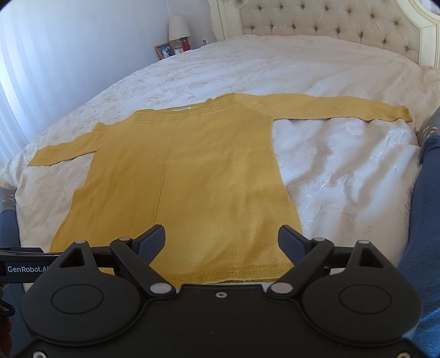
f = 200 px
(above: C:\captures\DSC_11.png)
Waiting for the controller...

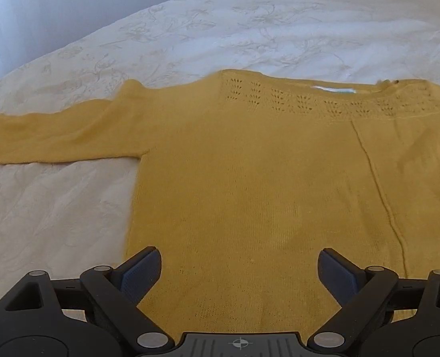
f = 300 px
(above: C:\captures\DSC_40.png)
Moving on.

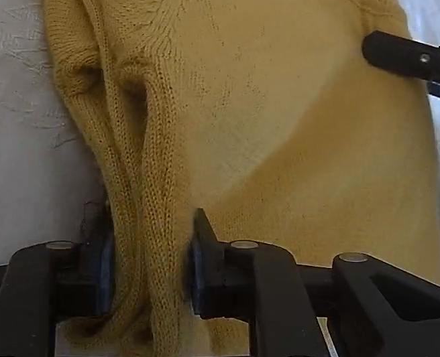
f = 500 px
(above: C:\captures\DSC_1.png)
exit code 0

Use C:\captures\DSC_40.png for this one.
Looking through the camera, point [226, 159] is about 260 mm away.
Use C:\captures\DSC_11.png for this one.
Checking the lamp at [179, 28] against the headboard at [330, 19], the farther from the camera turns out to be the lamp.
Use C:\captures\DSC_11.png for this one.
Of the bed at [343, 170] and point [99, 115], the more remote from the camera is point [99, 115].
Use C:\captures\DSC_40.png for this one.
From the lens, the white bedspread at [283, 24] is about 515 mm away.
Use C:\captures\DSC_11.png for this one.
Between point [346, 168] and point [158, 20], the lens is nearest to point [346, 168].
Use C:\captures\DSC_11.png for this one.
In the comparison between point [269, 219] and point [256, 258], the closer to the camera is point [256, 258].
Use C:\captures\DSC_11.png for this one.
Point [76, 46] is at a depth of 989 mm.
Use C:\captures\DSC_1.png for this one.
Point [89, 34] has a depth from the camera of 156 mm.
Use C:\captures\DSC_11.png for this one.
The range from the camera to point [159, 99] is 599 mm.
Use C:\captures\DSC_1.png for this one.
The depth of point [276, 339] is 74 mm.
